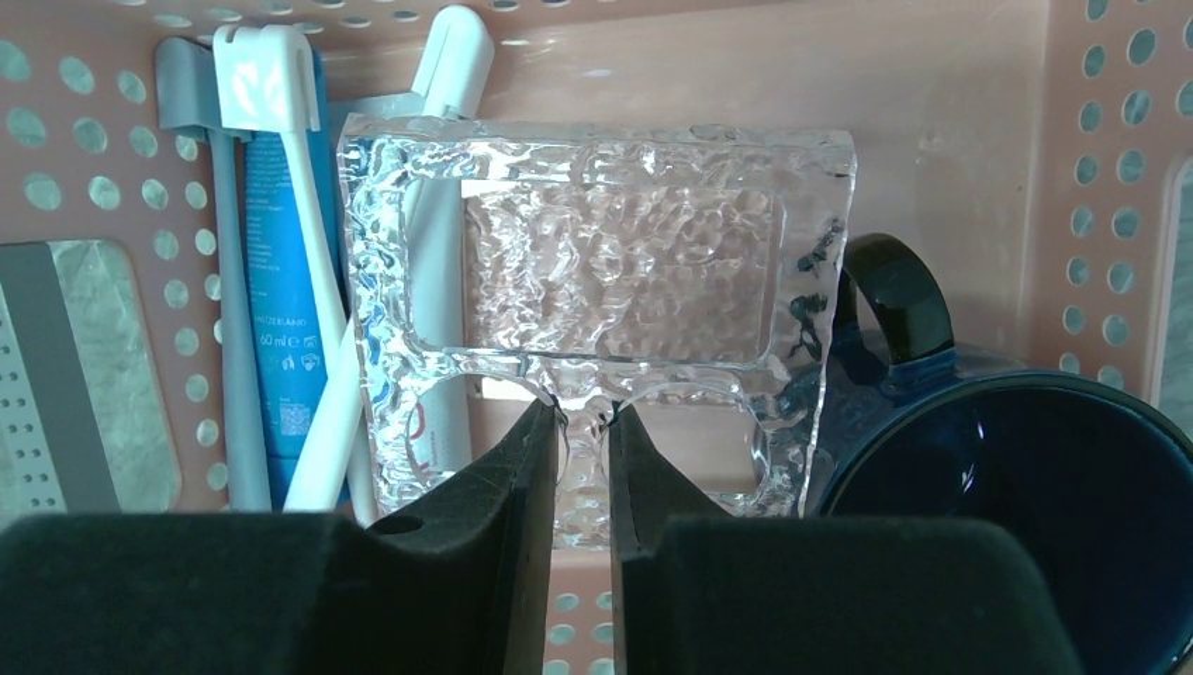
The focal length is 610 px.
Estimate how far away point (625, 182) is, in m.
0.126
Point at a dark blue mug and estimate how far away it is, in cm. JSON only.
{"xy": [971, 436], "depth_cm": 20.5}
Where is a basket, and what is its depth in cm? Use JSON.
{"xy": [1008, 101], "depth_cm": 19.1}
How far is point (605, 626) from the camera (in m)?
0.201
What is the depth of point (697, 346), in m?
0.136
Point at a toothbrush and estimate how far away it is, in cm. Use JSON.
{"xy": [187, 111], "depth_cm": 17.5}
